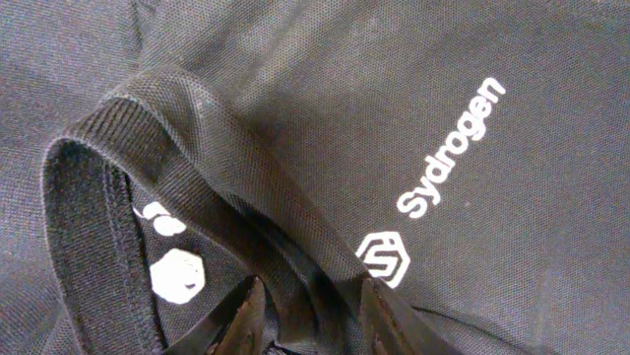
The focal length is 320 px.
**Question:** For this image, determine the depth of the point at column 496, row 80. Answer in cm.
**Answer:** approx. 12.9 centimetres

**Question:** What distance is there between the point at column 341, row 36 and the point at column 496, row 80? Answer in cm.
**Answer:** approx. 6.6 centimetres

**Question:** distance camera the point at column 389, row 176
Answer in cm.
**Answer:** approx. 12.8 centimetres

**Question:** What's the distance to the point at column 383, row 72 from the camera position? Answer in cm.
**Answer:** approx. 12.8 centimetres

